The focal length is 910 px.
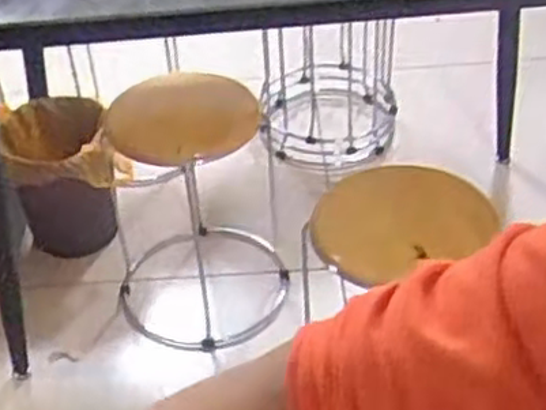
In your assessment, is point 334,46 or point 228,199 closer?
point 228,199

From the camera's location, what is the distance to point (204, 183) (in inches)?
86.38

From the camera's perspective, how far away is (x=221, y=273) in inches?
78.28

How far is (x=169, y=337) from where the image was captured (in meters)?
1.863

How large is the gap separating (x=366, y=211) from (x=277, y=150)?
0.879m

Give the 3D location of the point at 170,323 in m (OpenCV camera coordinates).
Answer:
(-0.213, 0.247, 1.890)

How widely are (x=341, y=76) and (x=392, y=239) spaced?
1.180 metres

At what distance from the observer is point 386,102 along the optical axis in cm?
236.3

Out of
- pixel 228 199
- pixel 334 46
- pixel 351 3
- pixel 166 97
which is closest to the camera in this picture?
pixel 351 3

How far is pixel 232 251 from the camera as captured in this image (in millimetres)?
2037

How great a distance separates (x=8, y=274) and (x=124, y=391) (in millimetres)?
350

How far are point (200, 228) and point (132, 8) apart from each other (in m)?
0.880

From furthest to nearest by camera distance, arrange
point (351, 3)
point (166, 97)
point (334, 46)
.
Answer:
point (334, 46) → point (166, 97) → point (351, 3)

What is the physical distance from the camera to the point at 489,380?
268mm

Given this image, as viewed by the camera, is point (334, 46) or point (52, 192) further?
point (334, 46)

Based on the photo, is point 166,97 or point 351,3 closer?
point 351,3

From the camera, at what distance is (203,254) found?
2027 mm

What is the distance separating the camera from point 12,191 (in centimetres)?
185.9

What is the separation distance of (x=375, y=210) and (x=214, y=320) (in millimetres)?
597

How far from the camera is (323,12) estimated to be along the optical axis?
4.526 ft

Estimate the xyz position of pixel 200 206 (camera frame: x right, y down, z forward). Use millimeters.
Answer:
(-176, 3, 2215)

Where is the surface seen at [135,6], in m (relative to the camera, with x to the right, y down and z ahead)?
(-0.210, -0.303, 1.382)

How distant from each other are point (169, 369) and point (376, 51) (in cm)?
113.4
